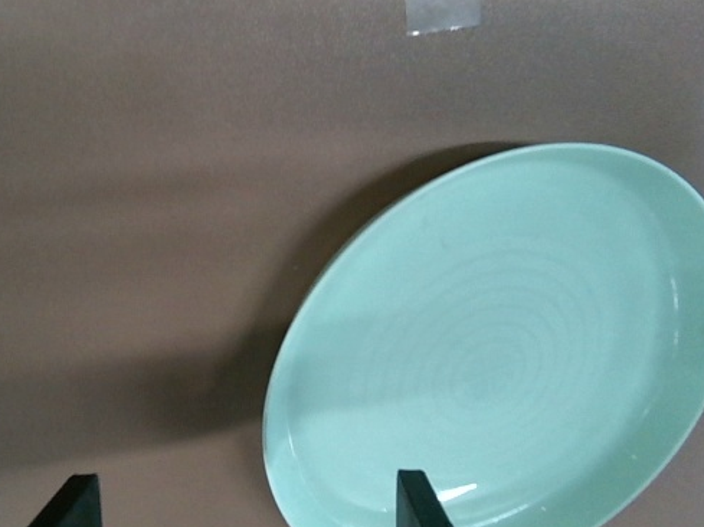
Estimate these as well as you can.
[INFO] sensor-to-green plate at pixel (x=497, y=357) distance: 21.6 centimetres.
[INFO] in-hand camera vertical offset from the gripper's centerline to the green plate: 2.6 centimetres up.
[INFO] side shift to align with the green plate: 9.3 centimetres to the right.
